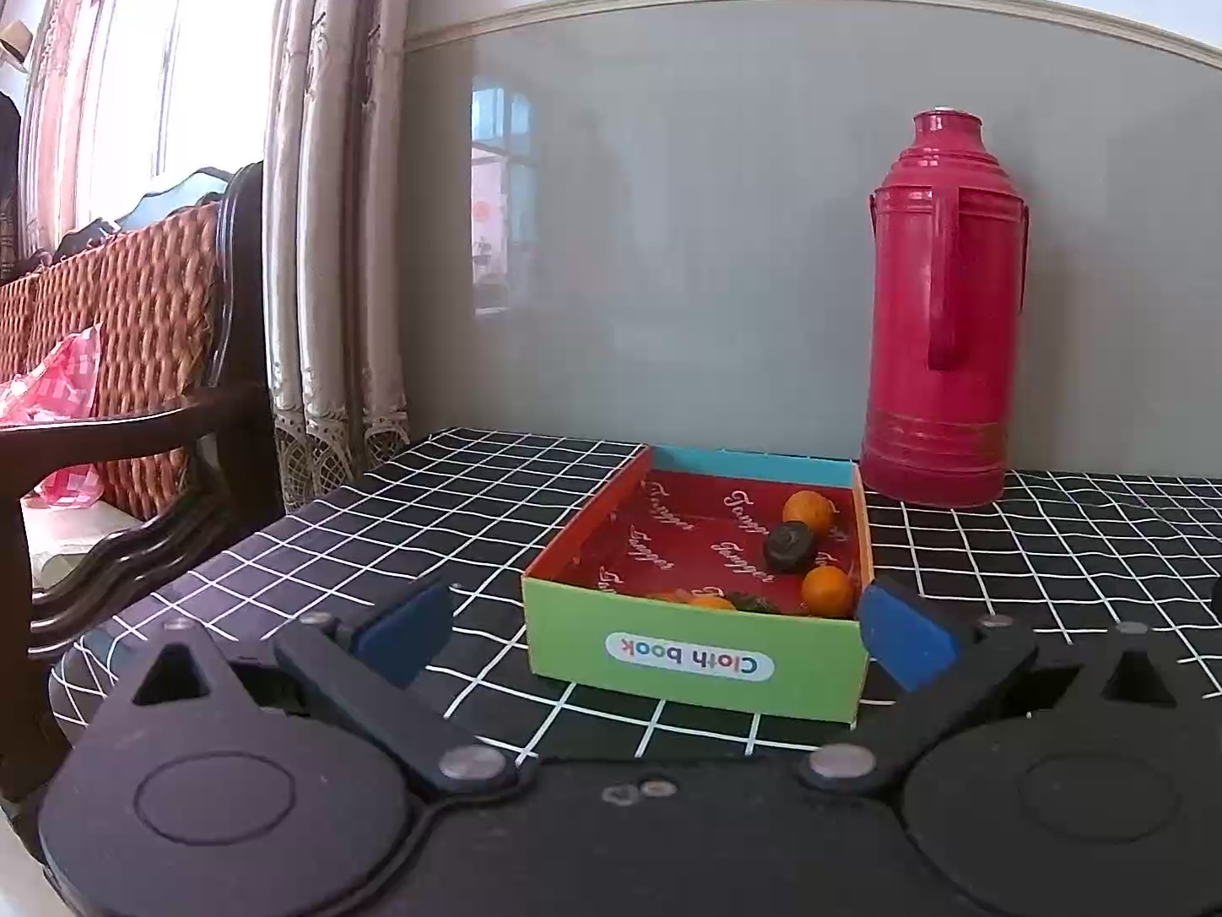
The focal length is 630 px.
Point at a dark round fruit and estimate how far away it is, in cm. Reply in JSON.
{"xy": [789, 545], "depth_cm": 41.8}
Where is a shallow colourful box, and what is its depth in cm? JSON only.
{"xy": [693, 662], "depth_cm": 27.8}
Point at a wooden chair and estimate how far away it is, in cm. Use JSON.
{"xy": [127, 366], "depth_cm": 76.6}
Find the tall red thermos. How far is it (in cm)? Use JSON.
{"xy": [944, 350], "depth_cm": 49.2}
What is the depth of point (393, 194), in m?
0.712
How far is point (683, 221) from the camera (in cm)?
69.8
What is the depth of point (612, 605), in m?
0.281
